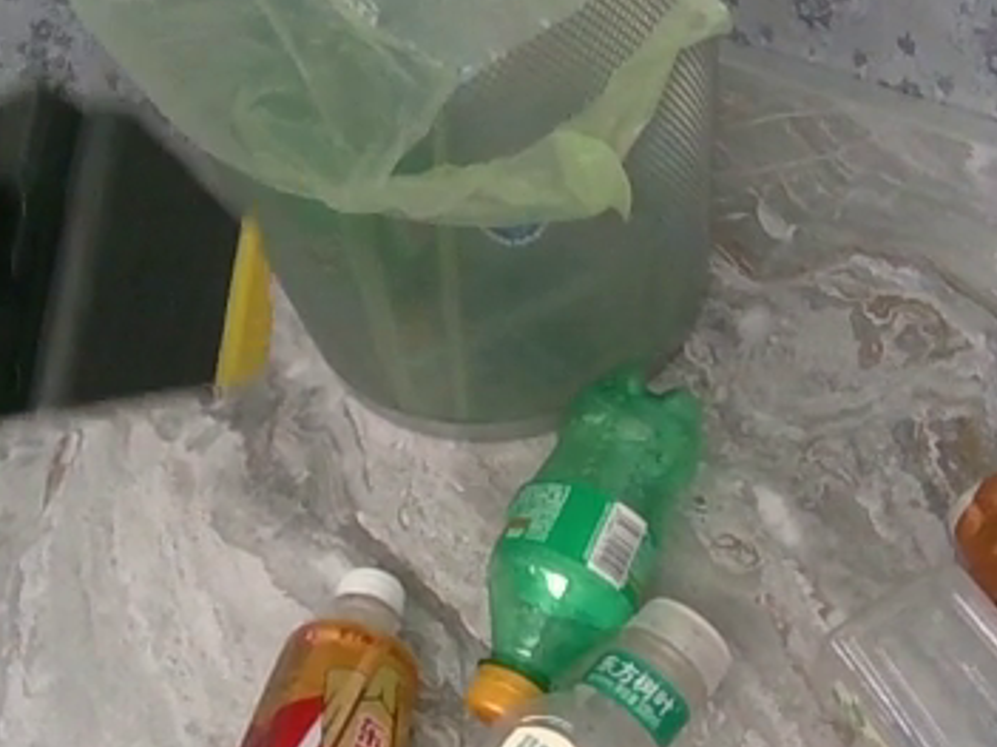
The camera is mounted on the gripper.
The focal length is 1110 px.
<question>distance from camera to the green bottle @ (583, 529), in inches? Use a full sentence.</question>
<answer>From where the picture was taken, the green bottle @ (583, 529) is about 17.0 in away.</answer>
<question>Let's figure out how wide the green bottle @ (583, 529) is. (in inches) Use a full sentence.</question>
<answer>A gripper closing on the green bottle @ (583, 529) needs an opening of about 2.4 in.</answer>
